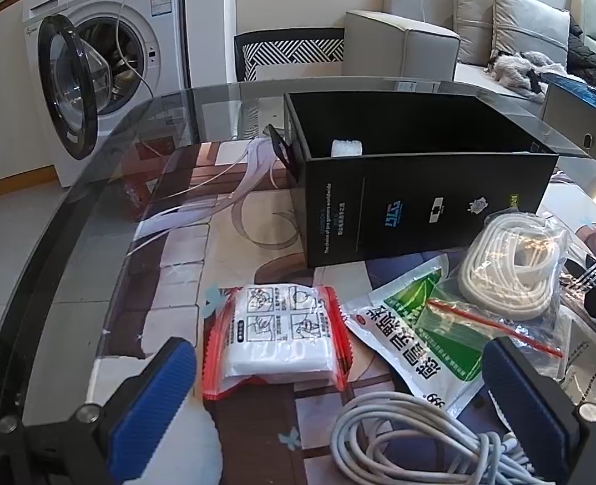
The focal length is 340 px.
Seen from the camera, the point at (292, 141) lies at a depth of 21.5 cm.
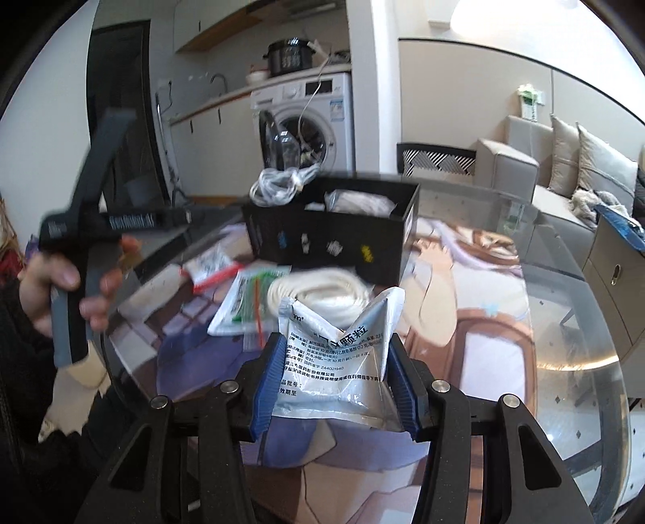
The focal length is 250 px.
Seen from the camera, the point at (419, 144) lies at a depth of 137.9 cm.
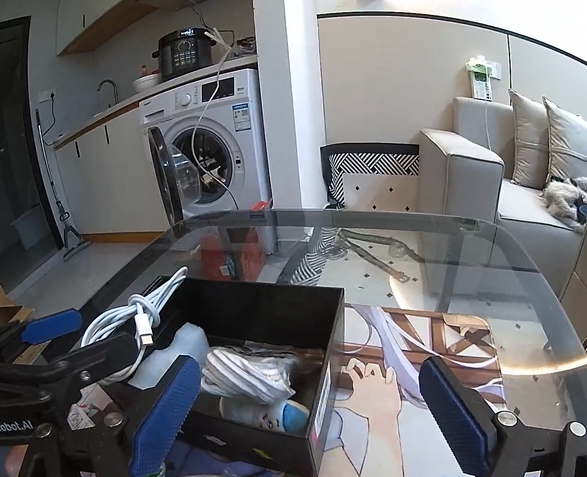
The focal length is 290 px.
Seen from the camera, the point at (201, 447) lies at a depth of 16.1 cm.
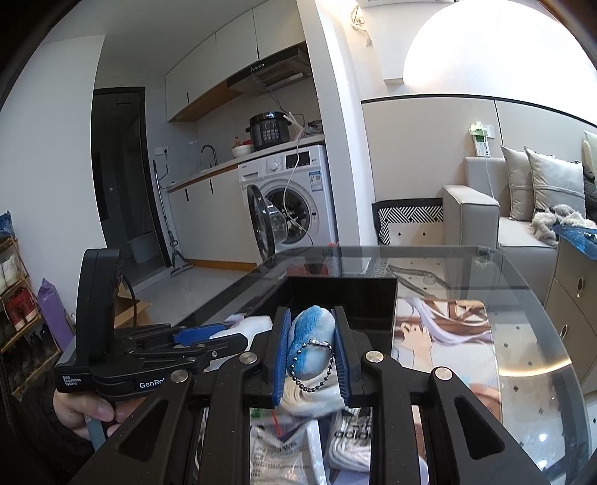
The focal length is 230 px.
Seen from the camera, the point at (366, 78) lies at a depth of 131.0 cm.
